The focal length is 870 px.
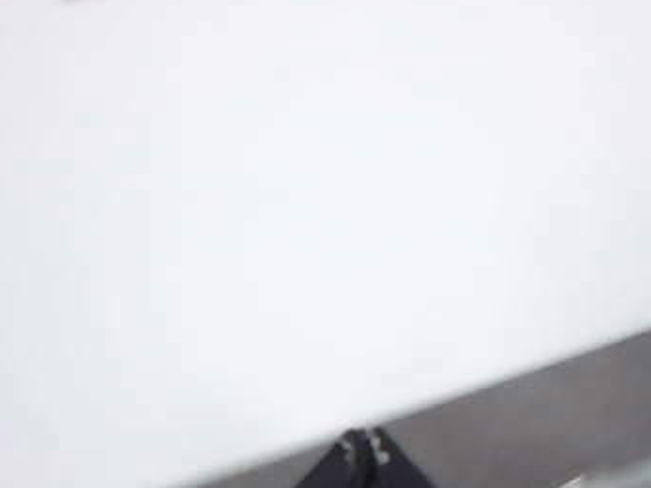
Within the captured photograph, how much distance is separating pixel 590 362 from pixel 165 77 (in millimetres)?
501

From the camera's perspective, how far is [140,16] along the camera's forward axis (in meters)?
0.738

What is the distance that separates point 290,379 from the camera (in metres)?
0.843

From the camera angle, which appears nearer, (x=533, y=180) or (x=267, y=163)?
(x=267, y=163)

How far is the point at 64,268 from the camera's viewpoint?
0.762 m

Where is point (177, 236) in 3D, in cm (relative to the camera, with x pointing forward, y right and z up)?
(78.0, -13.2, 0.7)

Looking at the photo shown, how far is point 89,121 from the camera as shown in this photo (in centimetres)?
74.4

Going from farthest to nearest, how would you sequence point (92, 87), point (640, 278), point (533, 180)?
1. point (640, 278)
2. point (533, 180)
3. point (92, 87)

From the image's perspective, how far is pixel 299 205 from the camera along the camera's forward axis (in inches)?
31.61

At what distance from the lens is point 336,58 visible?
783mm

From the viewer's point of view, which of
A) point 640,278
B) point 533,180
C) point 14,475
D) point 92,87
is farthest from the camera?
point 640,278

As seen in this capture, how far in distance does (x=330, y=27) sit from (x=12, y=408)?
438 millimetres

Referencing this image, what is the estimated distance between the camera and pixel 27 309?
0.761 m

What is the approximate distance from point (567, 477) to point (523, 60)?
387mm

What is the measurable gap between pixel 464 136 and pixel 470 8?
4.58 inches

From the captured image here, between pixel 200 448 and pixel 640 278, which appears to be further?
pixel 640 278

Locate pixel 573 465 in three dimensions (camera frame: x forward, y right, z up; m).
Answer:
(0.716, 0.208, -0.187)

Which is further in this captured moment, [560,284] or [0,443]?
[560,284]

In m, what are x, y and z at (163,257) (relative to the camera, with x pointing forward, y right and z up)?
(0.781, -0.144, -0.012)

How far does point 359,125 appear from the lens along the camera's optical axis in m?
0.801

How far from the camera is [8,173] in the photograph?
0.736 metres

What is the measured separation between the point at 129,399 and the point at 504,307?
383 mm

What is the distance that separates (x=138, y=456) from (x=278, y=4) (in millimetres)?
432
